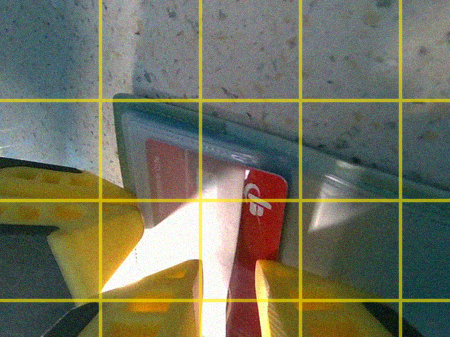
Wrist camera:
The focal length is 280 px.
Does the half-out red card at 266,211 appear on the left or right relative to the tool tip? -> right
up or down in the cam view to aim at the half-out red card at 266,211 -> up
